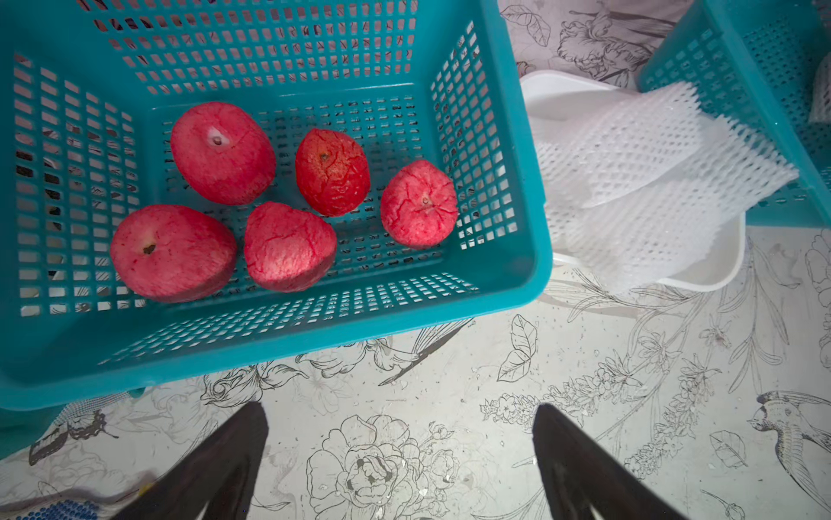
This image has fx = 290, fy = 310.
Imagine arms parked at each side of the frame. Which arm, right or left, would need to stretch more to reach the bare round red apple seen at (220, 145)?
Right.
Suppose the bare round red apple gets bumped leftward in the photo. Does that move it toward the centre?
No.
